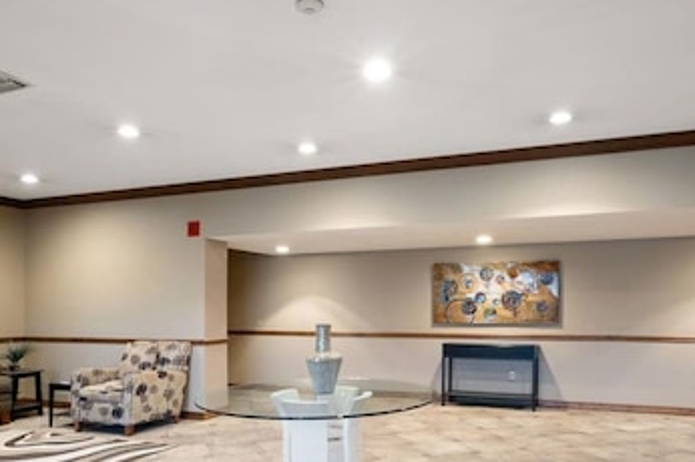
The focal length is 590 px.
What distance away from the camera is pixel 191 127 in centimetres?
470

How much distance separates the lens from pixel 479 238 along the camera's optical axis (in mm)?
6555

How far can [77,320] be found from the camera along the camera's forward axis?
720 cm

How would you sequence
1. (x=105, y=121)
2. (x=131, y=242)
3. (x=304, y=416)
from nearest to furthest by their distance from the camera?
(x=304, y=416) → (x=105, y=121) → (x=131, y=242)

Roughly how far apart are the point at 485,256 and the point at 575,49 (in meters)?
4.35

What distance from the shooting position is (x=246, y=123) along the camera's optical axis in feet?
15.1

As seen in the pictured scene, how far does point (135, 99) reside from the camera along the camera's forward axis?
4.10 m

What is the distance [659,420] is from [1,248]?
796 centimetres

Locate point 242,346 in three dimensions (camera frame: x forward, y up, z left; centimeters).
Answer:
(858, -173, 156)

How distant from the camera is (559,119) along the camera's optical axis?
439 cm

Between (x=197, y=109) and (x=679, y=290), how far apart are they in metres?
5.52

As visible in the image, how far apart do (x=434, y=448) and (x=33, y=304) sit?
18.0 ft

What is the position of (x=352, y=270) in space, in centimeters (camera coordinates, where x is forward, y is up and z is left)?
(805, -57, -7)

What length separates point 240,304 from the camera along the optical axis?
342 inches

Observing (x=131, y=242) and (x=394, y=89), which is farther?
(x=131, y=242)

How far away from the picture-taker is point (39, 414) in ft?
22.0

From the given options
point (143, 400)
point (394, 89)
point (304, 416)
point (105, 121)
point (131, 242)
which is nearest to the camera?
point (304, 416)

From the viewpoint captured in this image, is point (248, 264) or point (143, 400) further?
point (248, 264)

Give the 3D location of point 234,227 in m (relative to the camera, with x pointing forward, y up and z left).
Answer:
(6.46, 0.00, 1.23)

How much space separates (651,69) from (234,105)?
2657mm

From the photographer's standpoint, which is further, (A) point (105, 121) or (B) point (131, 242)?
(B) point (131, 242)

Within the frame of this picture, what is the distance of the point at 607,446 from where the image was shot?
486 centimetres

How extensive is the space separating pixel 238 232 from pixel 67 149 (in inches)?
72.1
